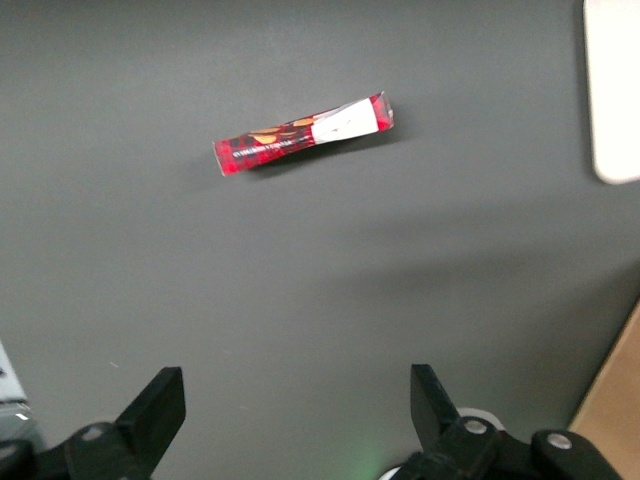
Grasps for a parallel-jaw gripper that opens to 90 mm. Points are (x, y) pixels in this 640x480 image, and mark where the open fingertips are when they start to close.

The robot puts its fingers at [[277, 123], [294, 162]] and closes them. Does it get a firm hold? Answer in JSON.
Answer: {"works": true}

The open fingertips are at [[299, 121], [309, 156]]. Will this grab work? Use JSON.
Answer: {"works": true}

